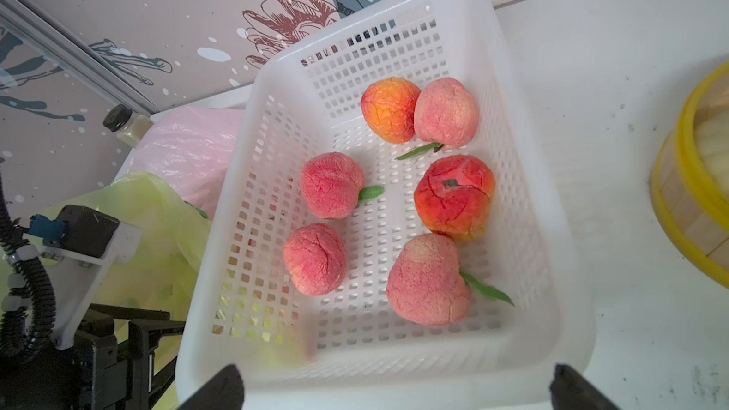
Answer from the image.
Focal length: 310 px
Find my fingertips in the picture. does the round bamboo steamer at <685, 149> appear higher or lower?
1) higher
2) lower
1
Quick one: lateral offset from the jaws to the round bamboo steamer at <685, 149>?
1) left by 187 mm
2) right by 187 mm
2
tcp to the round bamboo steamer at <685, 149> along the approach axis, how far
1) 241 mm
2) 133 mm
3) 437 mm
2
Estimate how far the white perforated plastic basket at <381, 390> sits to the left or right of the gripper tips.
Left by 8 mm
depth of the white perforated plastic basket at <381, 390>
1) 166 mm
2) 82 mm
1
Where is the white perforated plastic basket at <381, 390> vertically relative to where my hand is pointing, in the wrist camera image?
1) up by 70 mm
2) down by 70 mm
2
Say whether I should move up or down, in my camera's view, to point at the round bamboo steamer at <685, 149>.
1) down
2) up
2
